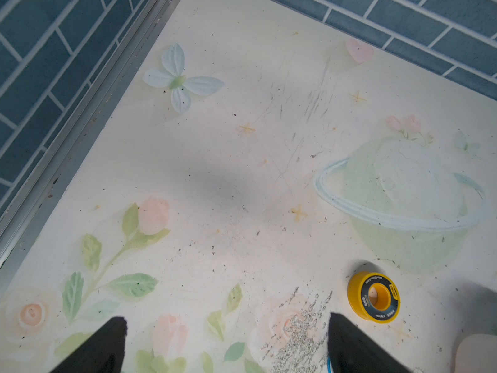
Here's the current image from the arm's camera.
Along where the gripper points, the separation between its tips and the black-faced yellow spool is 12.1 centimetres.
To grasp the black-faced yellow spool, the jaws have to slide right.
